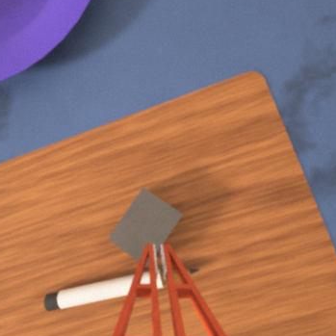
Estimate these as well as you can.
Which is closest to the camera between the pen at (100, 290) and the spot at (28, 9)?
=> the pen at (100, 290)
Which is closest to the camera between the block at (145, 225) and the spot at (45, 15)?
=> the block at (145, 225)
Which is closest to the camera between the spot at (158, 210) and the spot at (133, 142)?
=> the spot at (158, 210)
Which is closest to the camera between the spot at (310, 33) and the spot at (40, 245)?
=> the spot at (40, 245)
